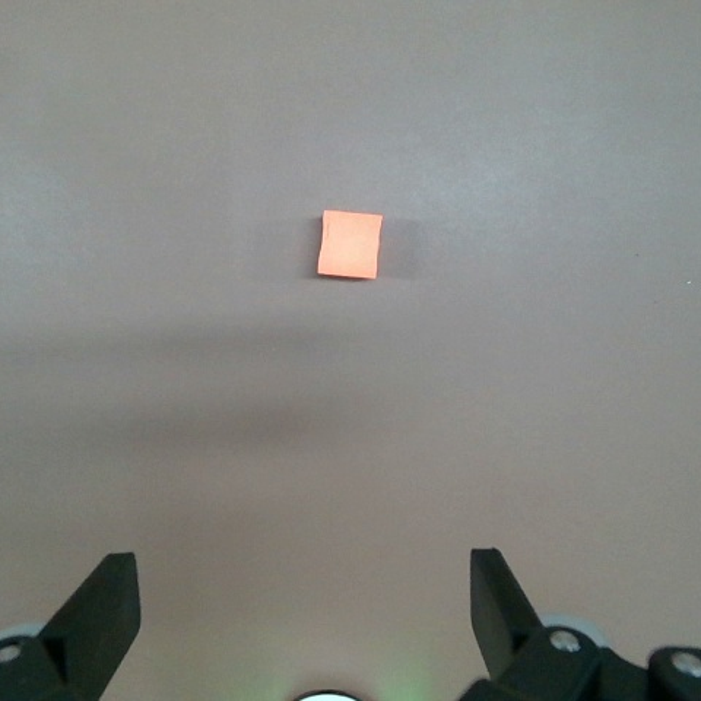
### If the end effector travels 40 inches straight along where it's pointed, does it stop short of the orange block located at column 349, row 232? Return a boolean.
false

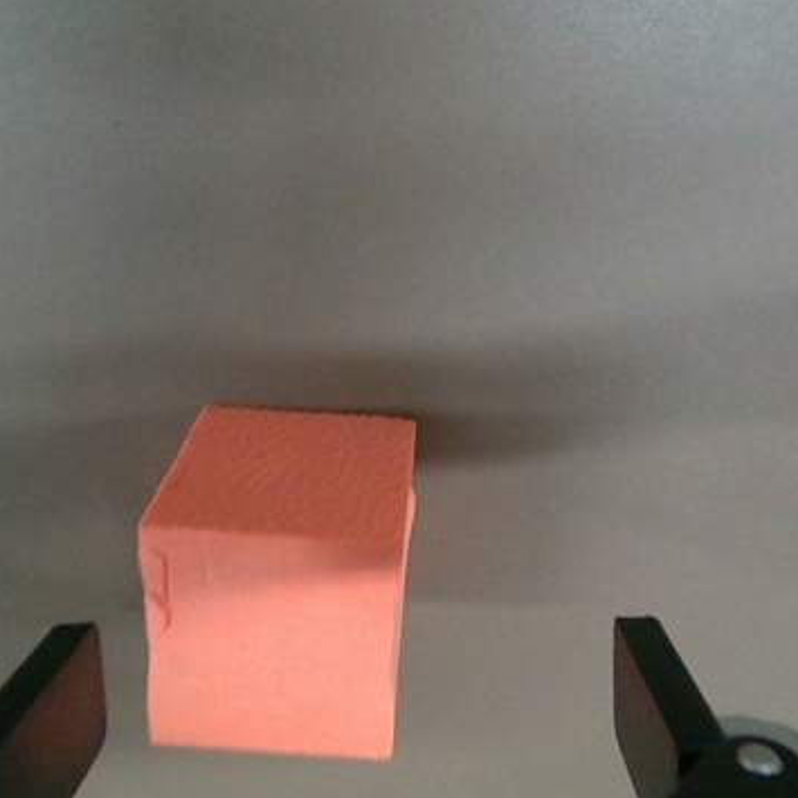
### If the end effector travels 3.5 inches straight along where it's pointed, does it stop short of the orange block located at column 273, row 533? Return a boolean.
false

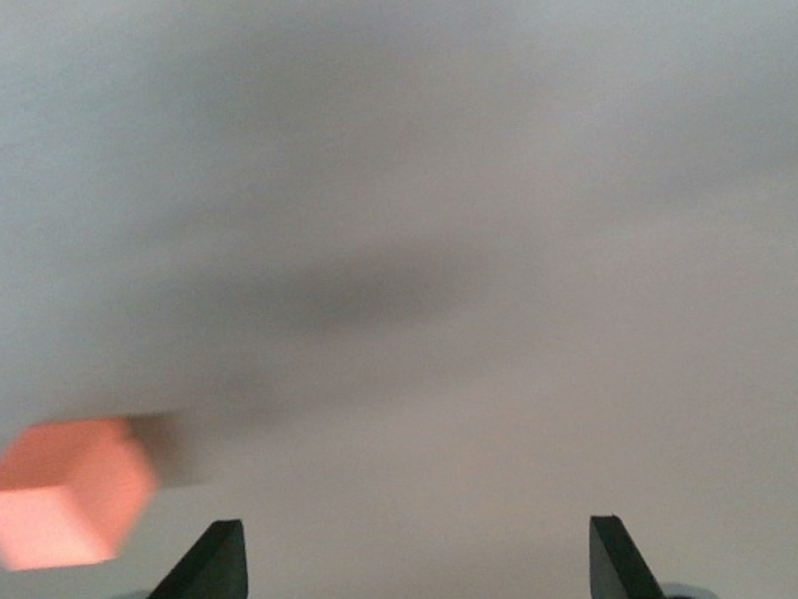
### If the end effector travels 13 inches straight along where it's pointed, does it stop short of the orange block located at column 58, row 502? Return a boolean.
false

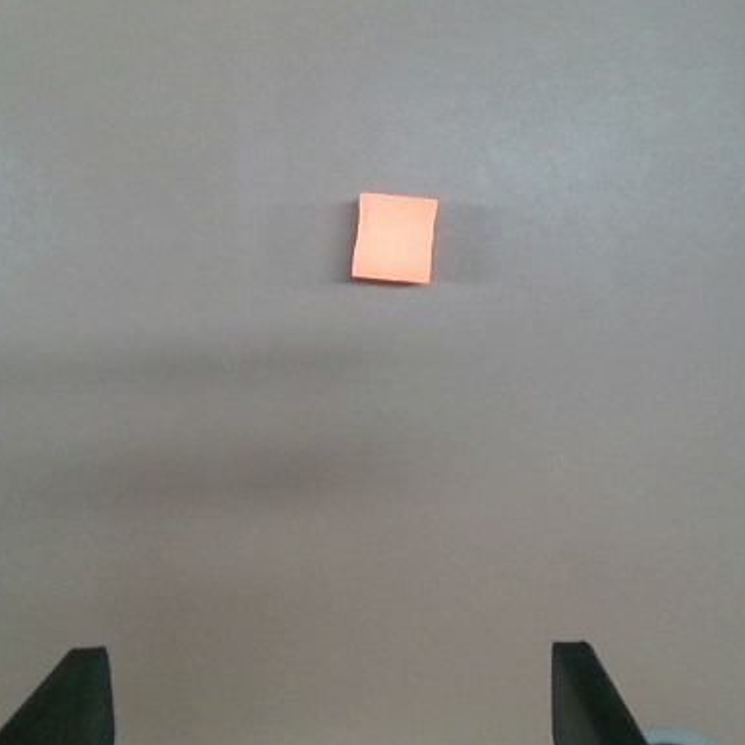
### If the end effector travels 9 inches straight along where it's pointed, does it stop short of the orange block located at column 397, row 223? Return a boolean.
true

